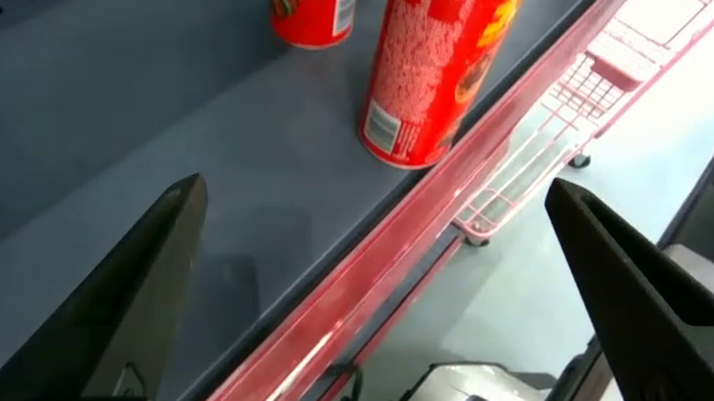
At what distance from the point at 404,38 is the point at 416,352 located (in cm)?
106.4

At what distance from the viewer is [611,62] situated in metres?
0.717

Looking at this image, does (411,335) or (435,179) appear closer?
(435,179)

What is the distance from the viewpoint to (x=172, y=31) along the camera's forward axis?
0.333 m

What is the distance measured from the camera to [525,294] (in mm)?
1316

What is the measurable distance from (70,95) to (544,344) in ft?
4.272

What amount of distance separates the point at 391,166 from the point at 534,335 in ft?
3.798

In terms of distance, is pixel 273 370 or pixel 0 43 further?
pixel 0 43

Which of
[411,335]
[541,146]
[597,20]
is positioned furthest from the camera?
[541,146]

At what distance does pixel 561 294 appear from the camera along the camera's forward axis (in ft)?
4.399

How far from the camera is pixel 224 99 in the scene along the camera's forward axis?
12.09 inches

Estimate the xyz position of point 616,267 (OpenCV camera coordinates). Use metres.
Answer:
(0.058, 0.015, 0.099)

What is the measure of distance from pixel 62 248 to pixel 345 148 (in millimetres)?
179

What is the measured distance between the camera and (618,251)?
3.93 inches

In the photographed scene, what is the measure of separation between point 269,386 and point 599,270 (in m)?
0.193

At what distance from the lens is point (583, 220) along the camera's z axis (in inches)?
4.43

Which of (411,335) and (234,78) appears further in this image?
(411,335)

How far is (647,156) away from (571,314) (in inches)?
30.84

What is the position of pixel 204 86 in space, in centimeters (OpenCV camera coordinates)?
(-10.9, -8.1, 31.1)

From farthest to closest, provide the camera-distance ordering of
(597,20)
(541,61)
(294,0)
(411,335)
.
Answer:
(411,335) → (597,20) → (541,61) → (294,0)

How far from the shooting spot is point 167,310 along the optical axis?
0.093 metres

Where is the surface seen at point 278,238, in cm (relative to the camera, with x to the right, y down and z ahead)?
(-4.7, 2.3, 25.9)

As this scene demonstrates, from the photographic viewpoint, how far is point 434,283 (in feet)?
4.137
